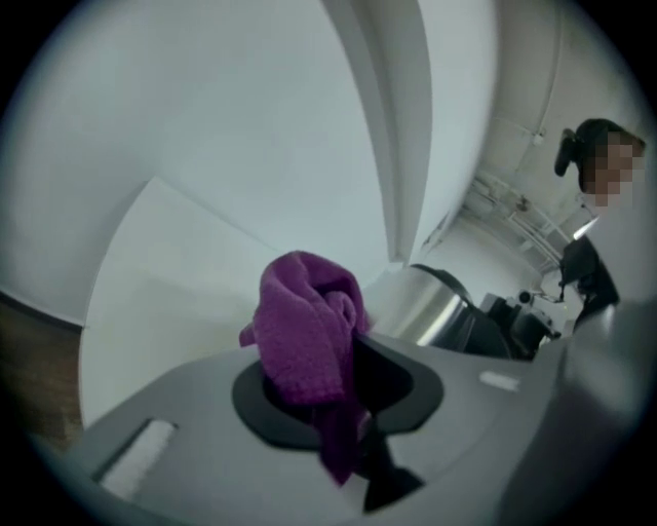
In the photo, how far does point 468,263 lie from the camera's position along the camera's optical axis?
1.746 m

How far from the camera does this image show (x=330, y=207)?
530mm

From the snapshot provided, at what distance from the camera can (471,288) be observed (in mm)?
1699

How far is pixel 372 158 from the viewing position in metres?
0.486

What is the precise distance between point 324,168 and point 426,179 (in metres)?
0.456

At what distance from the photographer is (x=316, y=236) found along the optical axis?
590mm

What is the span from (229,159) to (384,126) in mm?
477

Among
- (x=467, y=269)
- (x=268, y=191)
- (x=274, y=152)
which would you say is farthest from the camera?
(x=467, y=269)

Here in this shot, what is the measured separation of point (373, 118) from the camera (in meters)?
0.364

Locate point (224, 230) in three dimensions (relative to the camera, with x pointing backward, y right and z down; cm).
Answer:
(-35.9, -27.8, -7.9)

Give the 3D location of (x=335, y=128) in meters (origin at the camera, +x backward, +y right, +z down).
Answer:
(-0.333, 0.014, -0.345)

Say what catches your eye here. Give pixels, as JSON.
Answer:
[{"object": "kettle", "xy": [443, 309]}]

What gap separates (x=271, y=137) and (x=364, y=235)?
0.640 meters

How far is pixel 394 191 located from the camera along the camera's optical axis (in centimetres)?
68.8

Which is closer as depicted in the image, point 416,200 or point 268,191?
point 268,191

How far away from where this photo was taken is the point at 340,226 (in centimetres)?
63.8

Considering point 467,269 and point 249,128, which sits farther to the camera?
point 467,269

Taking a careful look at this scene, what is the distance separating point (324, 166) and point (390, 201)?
471 millimetres
